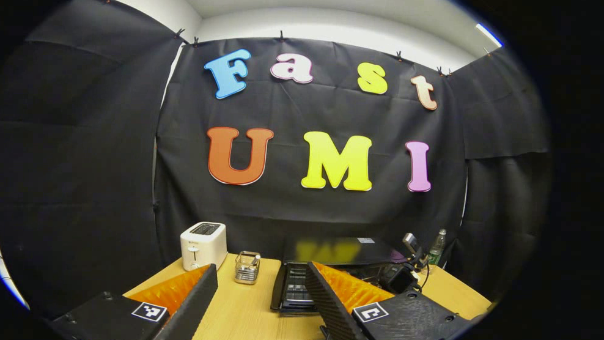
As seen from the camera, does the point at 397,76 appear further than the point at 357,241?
Yes

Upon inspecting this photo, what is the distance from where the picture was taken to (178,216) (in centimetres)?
74.4

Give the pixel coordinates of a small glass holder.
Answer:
(247, 268)

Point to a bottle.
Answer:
(436, 246)

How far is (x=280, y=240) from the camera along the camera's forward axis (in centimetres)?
78.6

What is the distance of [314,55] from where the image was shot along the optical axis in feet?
3.11

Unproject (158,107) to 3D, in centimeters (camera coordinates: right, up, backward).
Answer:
(-64.5, 34.9, -68.4)

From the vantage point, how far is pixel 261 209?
2.614ft

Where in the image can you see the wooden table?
(243,336)

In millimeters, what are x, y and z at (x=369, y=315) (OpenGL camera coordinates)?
(35, -71, -61)

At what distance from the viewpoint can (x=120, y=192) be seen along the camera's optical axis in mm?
509

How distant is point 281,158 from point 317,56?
716mm

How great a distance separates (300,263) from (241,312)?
0.22 metres

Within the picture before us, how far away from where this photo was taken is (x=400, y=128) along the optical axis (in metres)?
0.93

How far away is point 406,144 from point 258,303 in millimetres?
991

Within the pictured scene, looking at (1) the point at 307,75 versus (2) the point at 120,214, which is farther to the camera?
(1) the point at 307,75

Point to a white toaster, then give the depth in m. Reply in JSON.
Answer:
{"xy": [203, 245], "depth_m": 0.469}

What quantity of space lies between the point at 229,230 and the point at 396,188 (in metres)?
0.81

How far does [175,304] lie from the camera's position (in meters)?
0.06

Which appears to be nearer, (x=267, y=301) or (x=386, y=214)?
(x=267, y=301)

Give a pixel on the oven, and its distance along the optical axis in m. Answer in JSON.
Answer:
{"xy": [335, 252], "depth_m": 0.438}

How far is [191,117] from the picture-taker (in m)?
0.79
